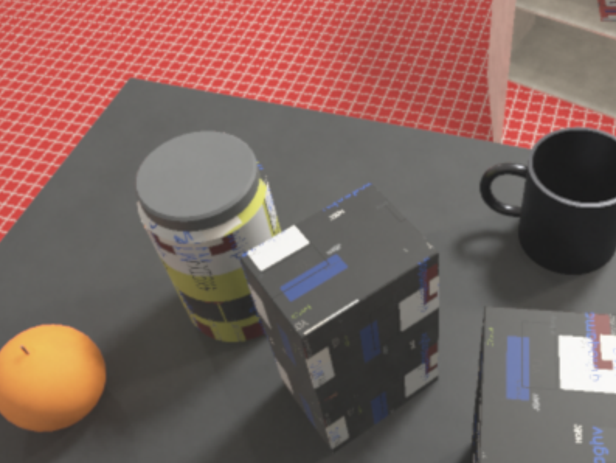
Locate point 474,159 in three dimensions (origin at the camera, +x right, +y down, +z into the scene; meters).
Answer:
(0.159, -0.069, 0.681)

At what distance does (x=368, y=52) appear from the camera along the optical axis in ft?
7.128

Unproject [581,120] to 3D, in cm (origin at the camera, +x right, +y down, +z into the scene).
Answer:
(73.3, -29.8, 188.1)

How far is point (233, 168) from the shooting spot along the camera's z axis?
49.6 centimetres

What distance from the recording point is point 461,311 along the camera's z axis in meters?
0.578

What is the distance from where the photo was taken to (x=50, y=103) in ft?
7.224

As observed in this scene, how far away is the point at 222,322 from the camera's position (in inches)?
22.16

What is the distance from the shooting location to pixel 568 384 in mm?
336

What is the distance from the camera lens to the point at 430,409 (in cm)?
53.0

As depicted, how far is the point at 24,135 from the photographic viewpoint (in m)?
2.125

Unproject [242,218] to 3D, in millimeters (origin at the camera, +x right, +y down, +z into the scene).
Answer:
(-42, -9, 491)

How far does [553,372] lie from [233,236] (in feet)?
0.769

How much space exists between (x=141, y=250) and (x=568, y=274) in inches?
14.63

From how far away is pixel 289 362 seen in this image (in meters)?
0.479

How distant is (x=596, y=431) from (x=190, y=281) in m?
0.303

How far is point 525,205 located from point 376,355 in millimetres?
203
